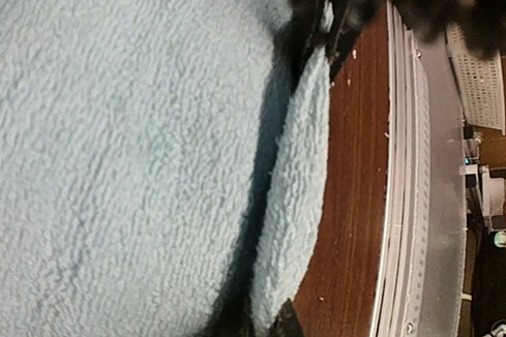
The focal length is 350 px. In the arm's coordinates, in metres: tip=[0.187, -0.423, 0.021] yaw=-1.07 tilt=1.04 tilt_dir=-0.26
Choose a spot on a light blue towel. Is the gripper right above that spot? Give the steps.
Light blue towel: at (102, 73)
Going straight down, the gripper lands at: (247, 310)
Error right in the image ~ -0.053 m
Error up in the image ~ 0.057 m
Image right, in the arm's axes = (cos(yaw), sin(yaw)) = (cos(-1.07), sin(-1.07)) = (0.480, -0.877)
Image up, in the arm's axes = (-sin(yaw), cos(yaw)) = (0.877, 0.480)
Move = error right * image right + error up * image up = -0.053 * (0.480, -0.877) + 0.057 * (0.877, 0.480) = (0.025, 0.074) m
New position = tip + move = (0.187, -0.423) + (0.025, 0.074) = (0.212, -0.349) m
Length of the move = sqrt(0.025**2 + 0.074**2) = 0.078 m
Lined up (within 0.02 m)? 0.078 >= 0.02, so no
